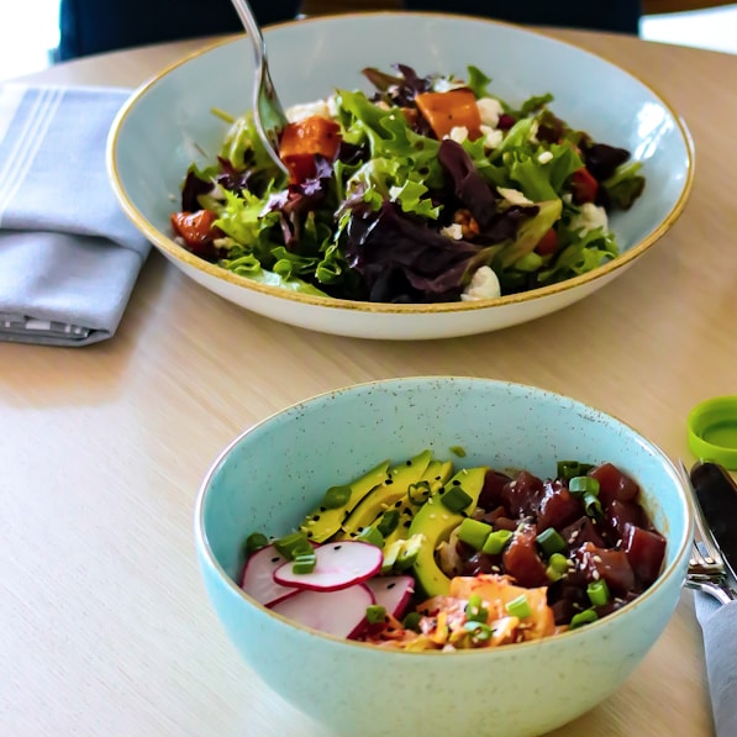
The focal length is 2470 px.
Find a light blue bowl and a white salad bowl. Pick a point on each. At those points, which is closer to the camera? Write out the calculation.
Light blue bowl: at (431, 678), depth ≈ 75.7 cm
White salad bowl: at (333, 66), depth ≈ 115.6 cm
Comparison: 75.7 < 115.6
Closer: light blue bowl
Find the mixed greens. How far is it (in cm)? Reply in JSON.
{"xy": [412, 194], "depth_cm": 96.8}
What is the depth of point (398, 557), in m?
0.82
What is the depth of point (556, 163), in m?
1.02
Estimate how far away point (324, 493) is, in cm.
86.1
